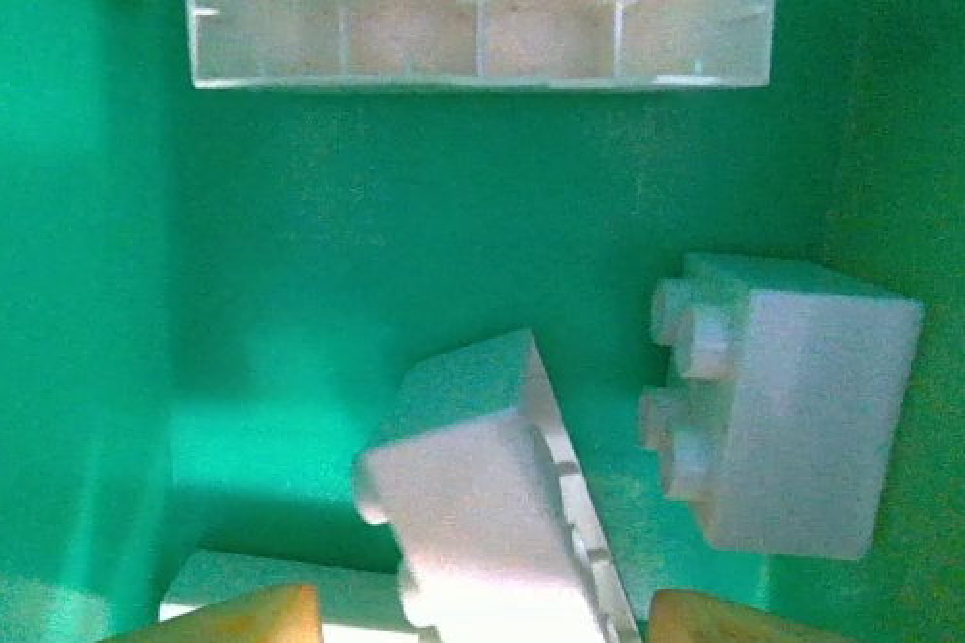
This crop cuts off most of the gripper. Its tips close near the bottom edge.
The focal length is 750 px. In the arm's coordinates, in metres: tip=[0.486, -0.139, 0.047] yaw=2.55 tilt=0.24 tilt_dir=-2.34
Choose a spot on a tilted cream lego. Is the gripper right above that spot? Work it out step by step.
Tilted cream lego: at (509, 547)
Spot straight below the gripper: (482, 628)
Offset right in the picture ≈ 0.003 m
Offset up in the picture ≈ 0.013 m
Picture right, in the arm's axes = (cos(yaw), sin(yaw)) = (cos(2.55), sin(2.55)) = (-0.830, 0.558)
Picture up, in the arm's axes = (-sin(yaw), cos(yaw)) = (-0.558, -0.830)
Move = offset right · picture right + offset up · picture up = 0.003 · (-0.830, 0.558) + 0.013 · (-0.558, -0.830) = (-0.010, -0.009) m
Goal = tip + move = (0.486, -0.139) + (-0.010, -0.009) = (0.476, -0.148) m
Length of the move = √((-0.010)² + (-0.009)²) = 0.013 m
Lined up (within 0.02 m)? 0.013 < 0.02, so yes
